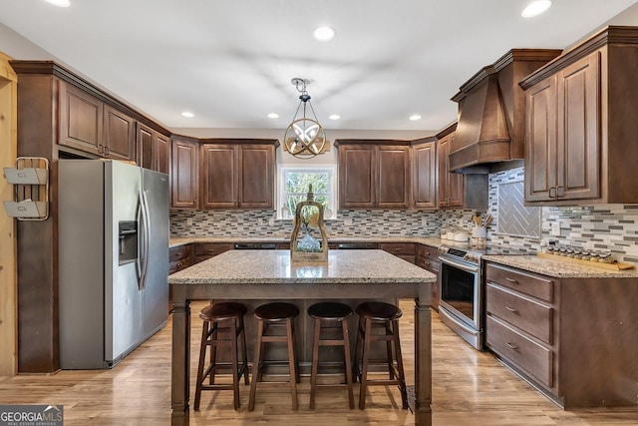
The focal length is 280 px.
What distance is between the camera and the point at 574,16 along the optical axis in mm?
2109

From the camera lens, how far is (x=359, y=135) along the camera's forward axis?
496 cm

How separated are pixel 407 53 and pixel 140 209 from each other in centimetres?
289

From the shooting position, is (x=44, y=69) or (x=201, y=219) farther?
(x=201, y=219)

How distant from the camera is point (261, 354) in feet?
7.32

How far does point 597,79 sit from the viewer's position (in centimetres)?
189

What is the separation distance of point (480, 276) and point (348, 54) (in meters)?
2.42

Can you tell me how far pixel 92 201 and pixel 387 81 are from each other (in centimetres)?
304

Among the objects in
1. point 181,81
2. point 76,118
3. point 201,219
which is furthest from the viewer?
point 201,219

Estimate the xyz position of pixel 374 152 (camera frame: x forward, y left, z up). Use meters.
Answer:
(4.64, -0.90, 0.99)

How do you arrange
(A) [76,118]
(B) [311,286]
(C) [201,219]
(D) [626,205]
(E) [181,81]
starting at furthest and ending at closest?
(C) [201,219], (E) [181,81], (A) [76,118], (D) [626,205], (B) [311,286]

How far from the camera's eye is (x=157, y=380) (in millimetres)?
2277

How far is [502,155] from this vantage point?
259cm

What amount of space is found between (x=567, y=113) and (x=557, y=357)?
1745mm

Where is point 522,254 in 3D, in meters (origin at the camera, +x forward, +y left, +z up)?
(2.81, -2.01, -0.41)

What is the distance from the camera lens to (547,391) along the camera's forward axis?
206 cm

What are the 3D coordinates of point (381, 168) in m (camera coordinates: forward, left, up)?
(4.63, -1.01, 0.73)

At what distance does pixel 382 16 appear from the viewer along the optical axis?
209 centimetres

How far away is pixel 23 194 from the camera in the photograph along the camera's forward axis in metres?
2.26

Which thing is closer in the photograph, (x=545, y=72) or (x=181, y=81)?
(x=545, y=72)

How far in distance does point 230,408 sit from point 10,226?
7.42 ft

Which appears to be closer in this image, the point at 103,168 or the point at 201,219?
the point at 103,168

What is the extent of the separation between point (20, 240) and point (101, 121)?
127cm
